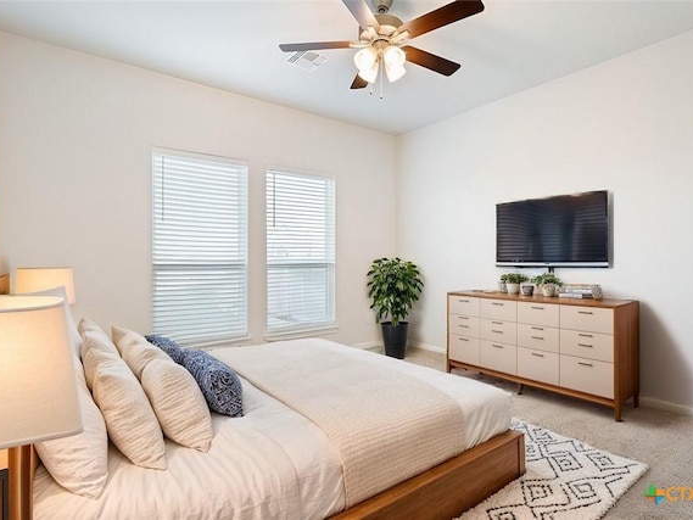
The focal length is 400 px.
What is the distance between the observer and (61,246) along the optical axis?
3332 millimetres

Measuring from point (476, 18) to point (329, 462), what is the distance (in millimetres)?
2916

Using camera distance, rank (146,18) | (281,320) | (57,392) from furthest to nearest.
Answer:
(281,320) > (146,18) > (57,392)

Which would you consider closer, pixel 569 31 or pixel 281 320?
pixel 569 31

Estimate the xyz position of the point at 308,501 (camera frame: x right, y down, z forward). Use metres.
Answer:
(-0.13, 0.83, 1.39)

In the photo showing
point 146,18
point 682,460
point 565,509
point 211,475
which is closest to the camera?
point 211,475

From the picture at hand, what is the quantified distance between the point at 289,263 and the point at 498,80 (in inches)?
112

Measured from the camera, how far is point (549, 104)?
383 centimetres

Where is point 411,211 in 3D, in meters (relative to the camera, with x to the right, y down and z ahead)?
(0.87, -0.65, 5.38)

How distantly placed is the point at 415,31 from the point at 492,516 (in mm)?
2566

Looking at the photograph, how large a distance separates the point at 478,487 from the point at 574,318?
1.79 m

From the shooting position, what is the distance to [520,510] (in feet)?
6.08

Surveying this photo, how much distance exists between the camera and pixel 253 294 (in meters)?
4.31

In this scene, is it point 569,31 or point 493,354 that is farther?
point 493,354

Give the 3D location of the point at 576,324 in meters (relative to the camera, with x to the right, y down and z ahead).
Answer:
(1.79, 0.50, 3.08)

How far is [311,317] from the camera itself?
4.80 m

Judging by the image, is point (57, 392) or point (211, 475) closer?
point (57, 392)

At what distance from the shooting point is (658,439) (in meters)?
2.60

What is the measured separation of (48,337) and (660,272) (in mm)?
3836

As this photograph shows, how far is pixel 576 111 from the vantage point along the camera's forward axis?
3635 mm

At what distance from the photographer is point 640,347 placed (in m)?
3.23

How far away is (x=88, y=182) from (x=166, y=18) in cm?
149

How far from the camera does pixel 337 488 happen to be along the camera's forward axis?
1.45 meters
